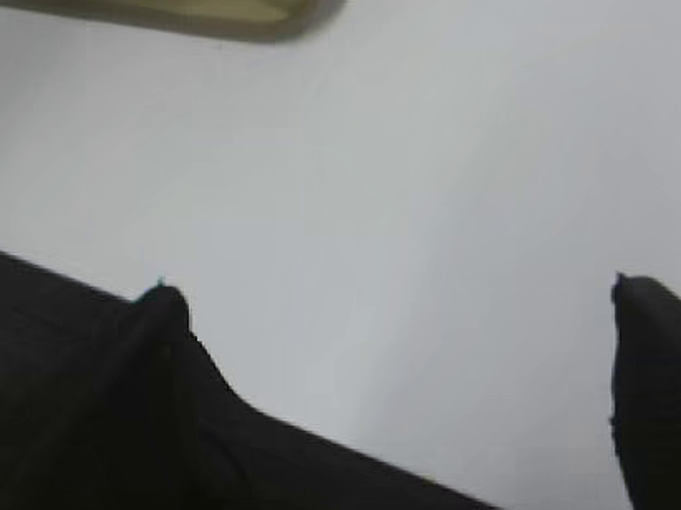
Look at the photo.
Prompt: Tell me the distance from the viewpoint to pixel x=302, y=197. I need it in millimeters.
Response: 400

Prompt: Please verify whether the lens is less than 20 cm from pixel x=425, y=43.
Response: No

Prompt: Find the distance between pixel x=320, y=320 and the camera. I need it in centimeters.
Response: 37.8

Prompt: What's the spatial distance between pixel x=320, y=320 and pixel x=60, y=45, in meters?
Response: 0.212

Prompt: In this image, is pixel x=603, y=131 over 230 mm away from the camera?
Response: Yes

